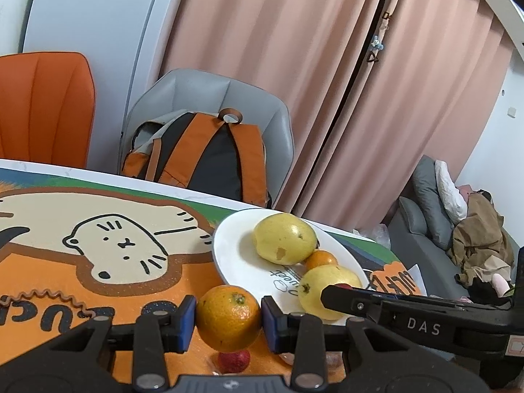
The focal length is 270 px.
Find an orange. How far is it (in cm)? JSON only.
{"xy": [227, 312], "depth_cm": 12.3}
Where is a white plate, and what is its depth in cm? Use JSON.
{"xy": [239, 264], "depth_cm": 31.0}
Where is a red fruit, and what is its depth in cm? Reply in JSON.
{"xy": [237, 361], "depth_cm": 20.3}
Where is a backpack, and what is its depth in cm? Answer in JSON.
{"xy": [195, 151], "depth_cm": 62.1}
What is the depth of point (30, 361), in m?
0.055
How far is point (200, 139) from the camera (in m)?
0.636
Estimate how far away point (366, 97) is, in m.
1.273
